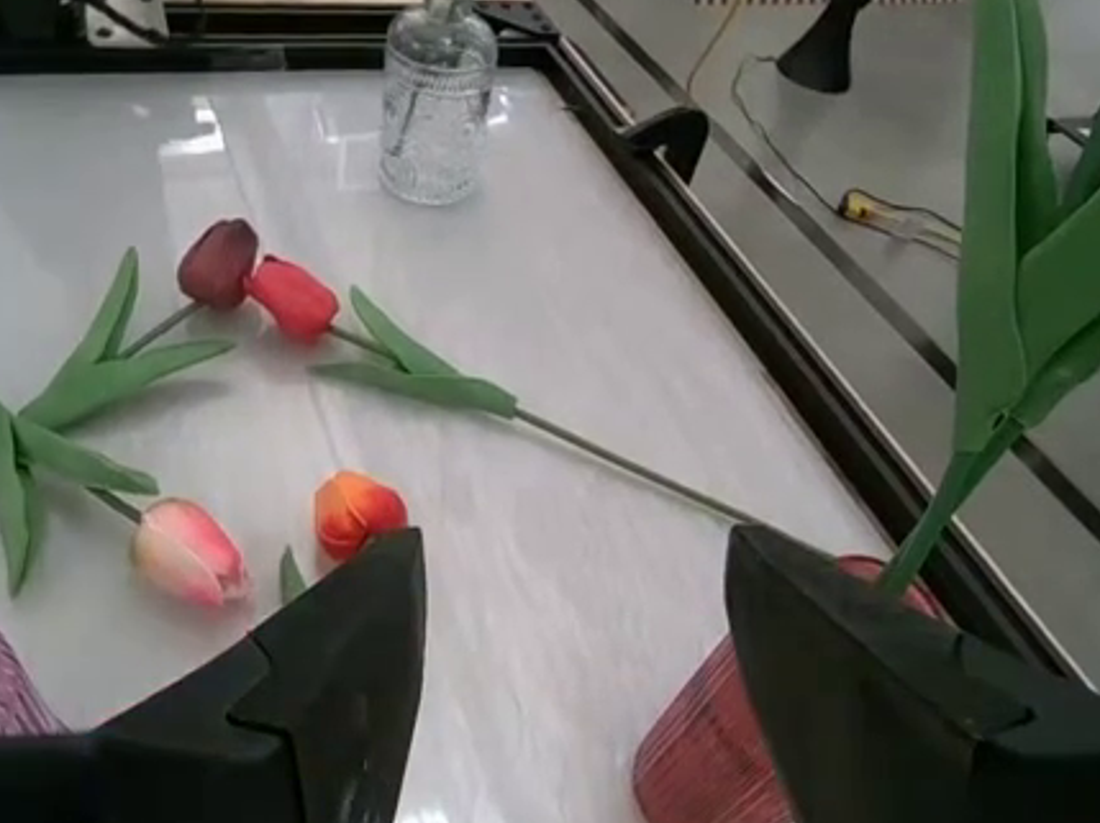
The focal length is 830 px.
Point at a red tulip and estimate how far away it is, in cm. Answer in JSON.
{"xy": [298, 301], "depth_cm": 40.3}
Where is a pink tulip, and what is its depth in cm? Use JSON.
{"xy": [185, 552], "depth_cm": 29.5}
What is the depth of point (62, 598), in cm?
30.8
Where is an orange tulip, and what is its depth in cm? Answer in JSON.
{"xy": [355, 501], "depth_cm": 32.6}
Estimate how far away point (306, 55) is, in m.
0.61
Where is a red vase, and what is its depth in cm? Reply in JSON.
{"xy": [714, 806], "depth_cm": 25.7}
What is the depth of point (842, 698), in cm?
7.6
